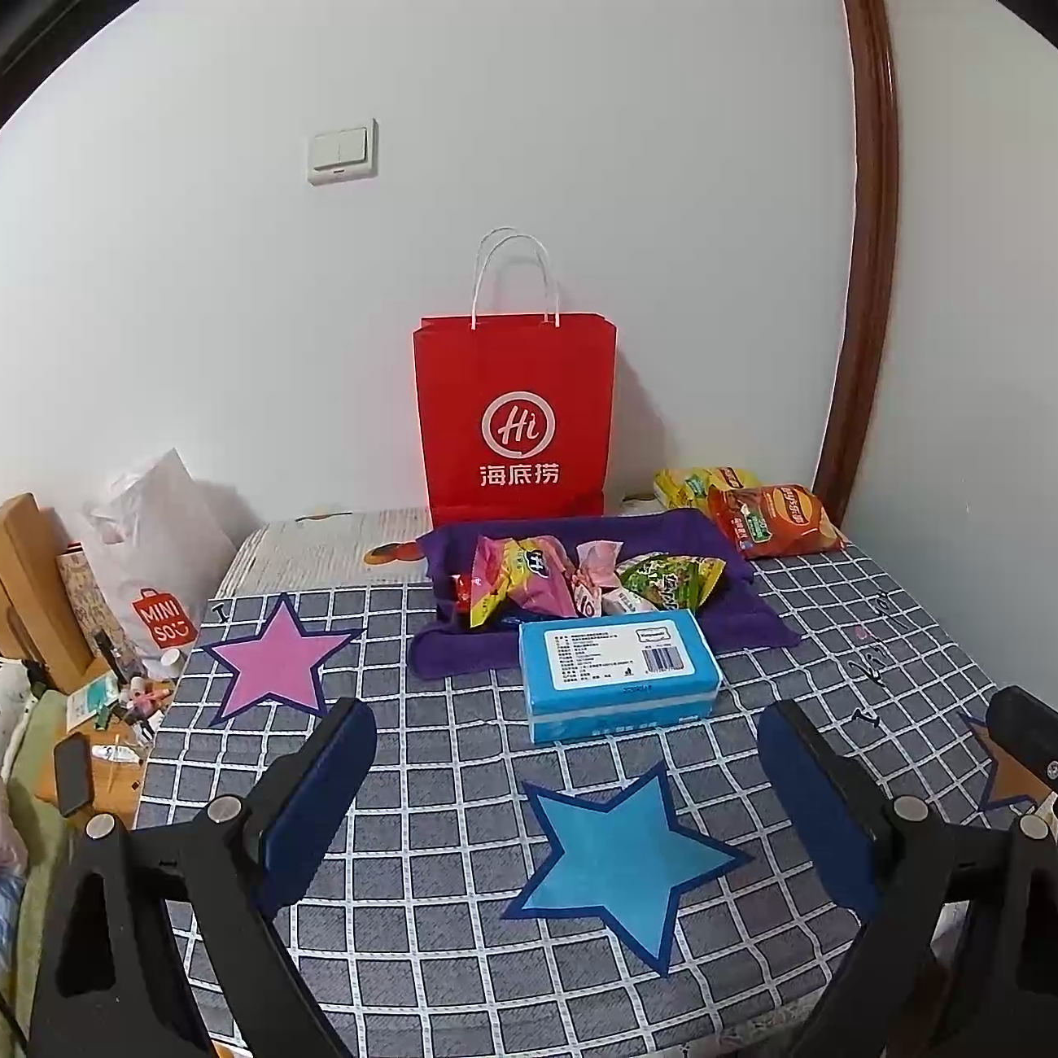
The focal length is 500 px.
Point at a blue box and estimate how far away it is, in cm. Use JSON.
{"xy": [627, 670], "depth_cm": 38.3}
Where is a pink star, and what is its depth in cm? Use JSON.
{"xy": [274, 666], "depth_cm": 43.1}
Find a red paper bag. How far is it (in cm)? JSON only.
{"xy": [514, 395], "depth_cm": 53.4}
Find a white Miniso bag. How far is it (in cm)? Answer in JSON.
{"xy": [157, 553], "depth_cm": 48.4}
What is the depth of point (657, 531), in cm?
62.6
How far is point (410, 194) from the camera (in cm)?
46.6
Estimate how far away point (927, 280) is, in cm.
52.2
